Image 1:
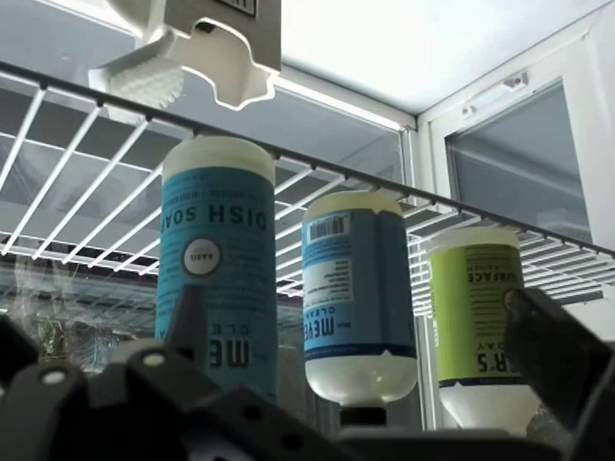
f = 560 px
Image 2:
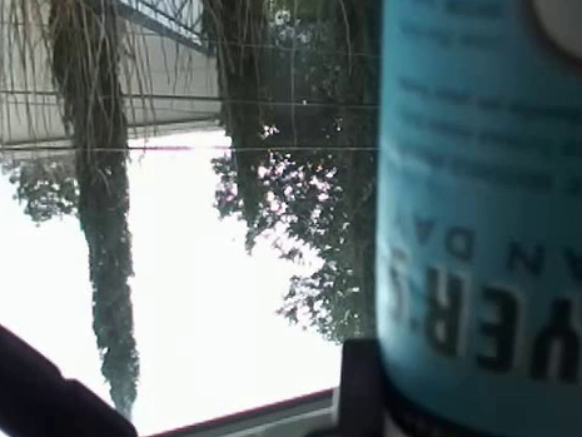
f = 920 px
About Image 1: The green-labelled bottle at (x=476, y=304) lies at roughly 41 cm from the camera.
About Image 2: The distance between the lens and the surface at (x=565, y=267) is 11 cm.
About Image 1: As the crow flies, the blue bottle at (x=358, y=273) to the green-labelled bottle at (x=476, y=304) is 12 cm.
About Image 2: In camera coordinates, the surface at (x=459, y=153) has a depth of 12 cm.
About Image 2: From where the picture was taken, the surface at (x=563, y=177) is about 11 cm away.
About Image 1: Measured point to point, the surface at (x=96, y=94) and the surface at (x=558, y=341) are 22 cm apart.
